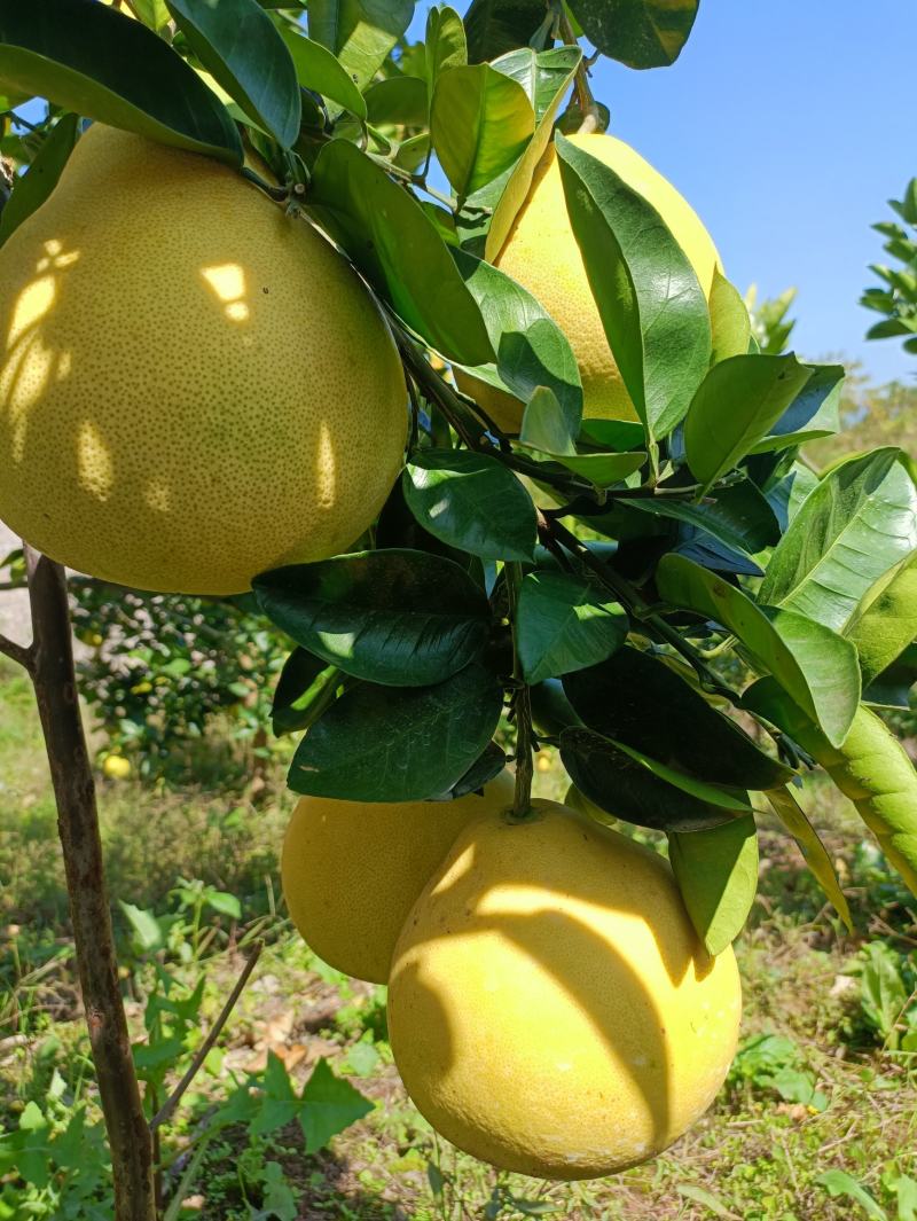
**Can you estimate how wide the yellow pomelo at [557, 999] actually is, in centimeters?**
14.5

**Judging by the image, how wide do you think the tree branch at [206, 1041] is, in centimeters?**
0.5

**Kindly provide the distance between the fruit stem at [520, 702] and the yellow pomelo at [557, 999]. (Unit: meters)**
0.126

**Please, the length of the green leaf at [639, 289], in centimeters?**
11.6

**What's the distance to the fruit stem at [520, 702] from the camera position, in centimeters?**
71.1

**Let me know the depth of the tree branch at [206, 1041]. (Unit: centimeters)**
100.0

